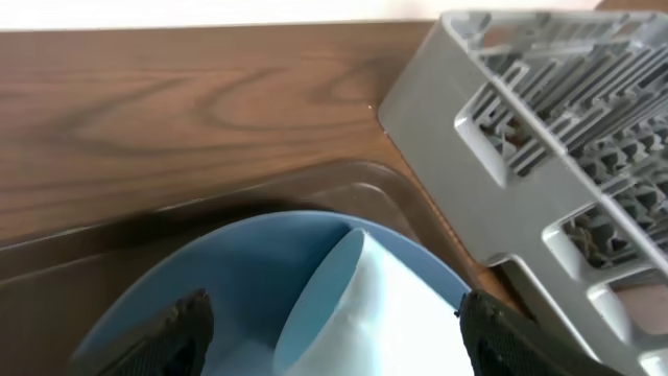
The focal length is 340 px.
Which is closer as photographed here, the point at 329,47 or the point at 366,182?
the point at 366,182

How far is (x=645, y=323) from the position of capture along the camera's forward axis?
191mm

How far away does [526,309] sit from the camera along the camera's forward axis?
0.806 feet

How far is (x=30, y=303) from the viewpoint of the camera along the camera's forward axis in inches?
6.36

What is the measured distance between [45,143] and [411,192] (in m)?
0.248

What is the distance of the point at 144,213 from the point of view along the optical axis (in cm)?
19.8

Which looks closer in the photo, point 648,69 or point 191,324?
point 191,324

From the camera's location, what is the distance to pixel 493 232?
24.0 cm

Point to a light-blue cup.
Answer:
[397, 312]

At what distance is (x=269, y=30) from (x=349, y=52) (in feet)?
0.279

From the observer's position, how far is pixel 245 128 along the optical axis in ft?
0.861

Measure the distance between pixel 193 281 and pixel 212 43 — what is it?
9.06 inches

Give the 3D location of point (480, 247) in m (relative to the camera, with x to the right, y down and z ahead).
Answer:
(0.107, 0.043, 0.250)

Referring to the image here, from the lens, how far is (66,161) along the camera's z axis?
205 mm

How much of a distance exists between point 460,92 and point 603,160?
243mm

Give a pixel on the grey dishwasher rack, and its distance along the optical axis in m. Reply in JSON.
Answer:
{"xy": [522, 157], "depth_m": 0.217}

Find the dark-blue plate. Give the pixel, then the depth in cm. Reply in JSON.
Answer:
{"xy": [240, 273], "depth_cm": 17.6}

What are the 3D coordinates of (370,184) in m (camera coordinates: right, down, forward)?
(0.026, -0.003, 0.266)

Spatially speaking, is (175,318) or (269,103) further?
(269,103)

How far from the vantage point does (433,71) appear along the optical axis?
25.5cm
